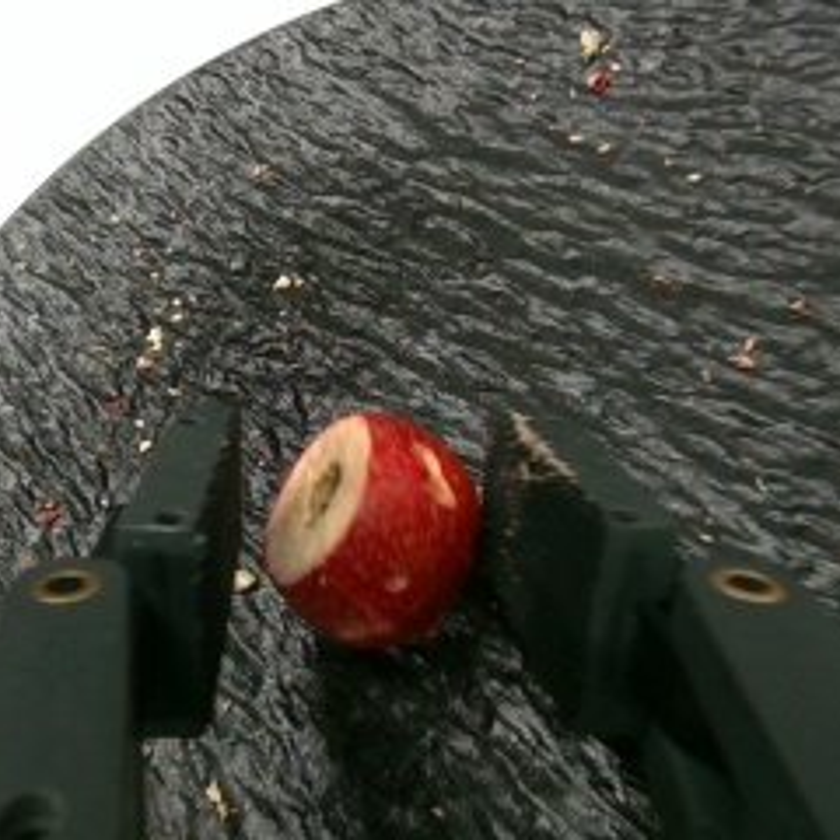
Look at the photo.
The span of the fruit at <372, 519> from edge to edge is 1 inch.
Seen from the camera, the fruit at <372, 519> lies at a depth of 3 inches.
